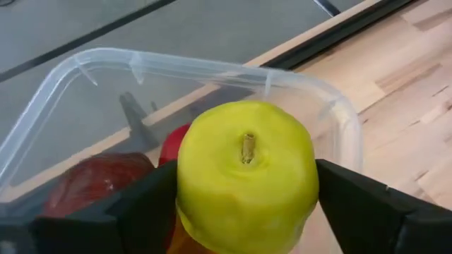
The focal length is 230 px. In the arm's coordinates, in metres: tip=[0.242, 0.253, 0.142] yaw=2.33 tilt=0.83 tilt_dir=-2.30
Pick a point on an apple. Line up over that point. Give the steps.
Apple: at (246, 173)
Going straight down, the gripper lands at: (248, 169)
Error right in the picture ~ -0.001 m
Error up in the picture ~ -0.008 m
Picture right, in the arm's axes = (cos(yaw), sin(yaw)) = (cos(2.33), sin(2.33)) = (-0.688, 0.725)
Picture up, in the arm's axes = (-sin(yaw), cos(yaw)) = (-0.725, -0.688)
Move = error right * picture right + error up * picture up = -0.001 * (-0.688, 0.725) + (-0.008) * (-0.725, -0.688) = (0.006, 0.005) m
Goal = tip + move = (0.242, 0.253) + (0.006, 0.005) = (0.248, 0.258) m
Distance to move = sqrt(0.006**2 + 0.005**2) = 0.008 m
Lined up to begin with (within 0.02 m)? 0.008 < 0.02, so yes
